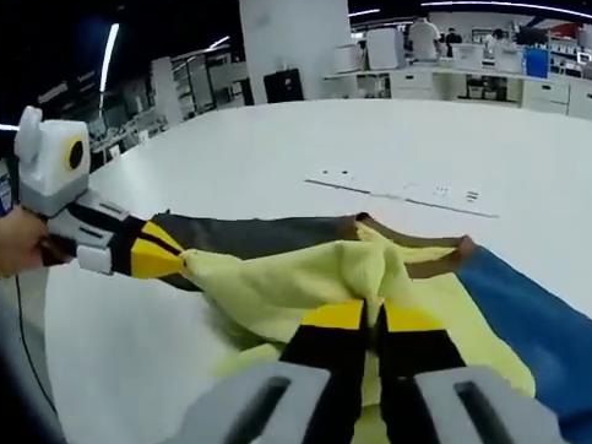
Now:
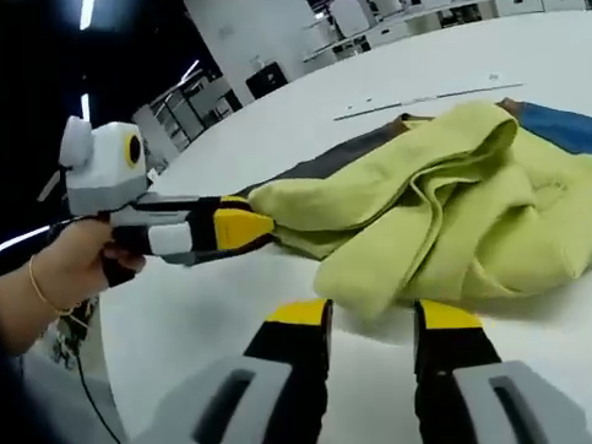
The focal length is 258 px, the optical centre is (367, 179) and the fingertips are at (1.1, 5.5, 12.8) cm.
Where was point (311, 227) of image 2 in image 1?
[224, 305]
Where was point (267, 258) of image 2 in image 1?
[192, 311]
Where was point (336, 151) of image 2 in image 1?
[286, 225]
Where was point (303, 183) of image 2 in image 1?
[222, 260]
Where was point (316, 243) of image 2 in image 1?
[228, 323]
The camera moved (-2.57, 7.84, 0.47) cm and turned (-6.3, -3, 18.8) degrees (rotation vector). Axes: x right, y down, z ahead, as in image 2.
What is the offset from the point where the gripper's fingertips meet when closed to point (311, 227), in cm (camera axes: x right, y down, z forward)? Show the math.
Match in image 1: (224, 305)
Lens distortion: too large to triangulate
Depth ≈ 17.6 cm
Right of the camera = (x - centre x) * depth / focal length = (311 - 367) * 17.6 / 258 = -3.8 cm
Down from the camera = (y - centre y) * depth / focal length = (227 - 179) * 17.6 / 258 = 3.3 cm
Offset = (right, down, depth) - fingertips = (-3.8, 3.3, 17.6) - (1.1, 5.5, 12.8) = (-4.9, -2.2, 4.8) cm
Between the fingers? no
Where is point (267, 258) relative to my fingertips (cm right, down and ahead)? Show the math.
Match in image 1: (192, 311)
Lens distortion: too large to triangulate
Depth ≈ 20.8 cm
Right of the camera ≈ -8.8 cm
Down from the camera ≈ 6.9 cm
Offset = (right, down, depth) - fingertips = (-8.8, 6.9, 20.8) - (1.1, 5.5, 12.8) = (-9.9, 1.4, 8.0) cm
Between the fingers? no
